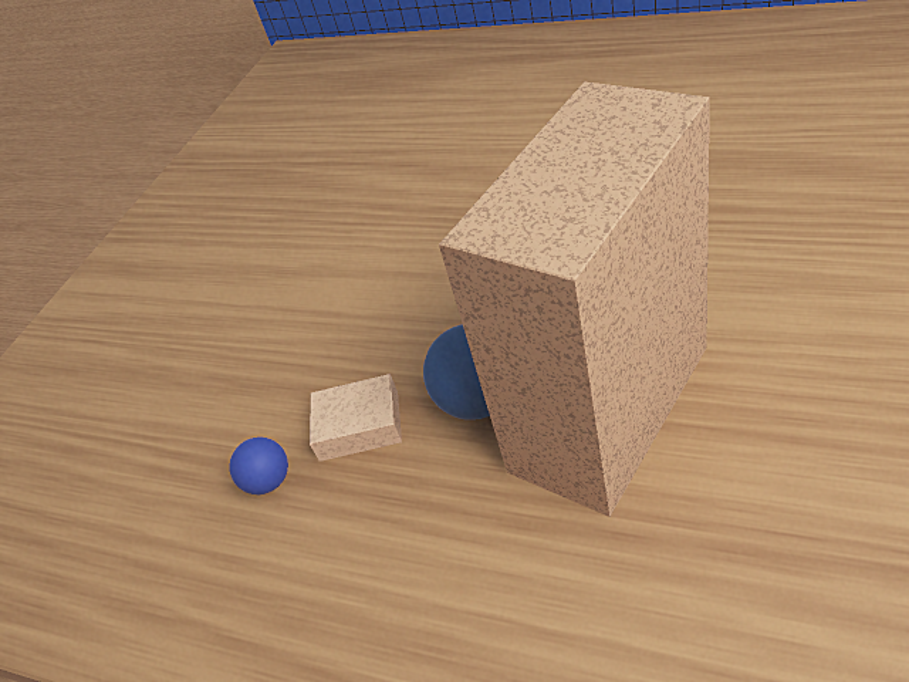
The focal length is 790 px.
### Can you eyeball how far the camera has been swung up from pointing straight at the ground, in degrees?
45

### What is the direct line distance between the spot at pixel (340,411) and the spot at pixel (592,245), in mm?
270

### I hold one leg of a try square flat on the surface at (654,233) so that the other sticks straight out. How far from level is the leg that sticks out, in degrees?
0

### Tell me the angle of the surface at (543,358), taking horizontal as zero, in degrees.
90

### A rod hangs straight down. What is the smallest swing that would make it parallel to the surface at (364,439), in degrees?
1

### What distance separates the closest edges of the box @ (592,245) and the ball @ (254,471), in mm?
152

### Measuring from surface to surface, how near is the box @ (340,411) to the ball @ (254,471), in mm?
18

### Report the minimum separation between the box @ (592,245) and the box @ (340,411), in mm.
83

